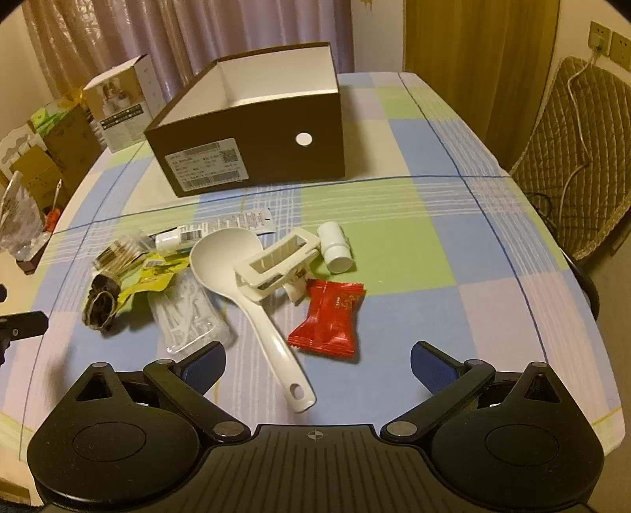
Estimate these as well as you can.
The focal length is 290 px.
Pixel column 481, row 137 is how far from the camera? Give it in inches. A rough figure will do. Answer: 30 inches
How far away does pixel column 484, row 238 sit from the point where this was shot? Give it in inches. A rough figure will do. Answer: 11 inches
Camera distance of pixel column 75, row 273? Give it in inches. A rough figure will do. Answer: 13 inches
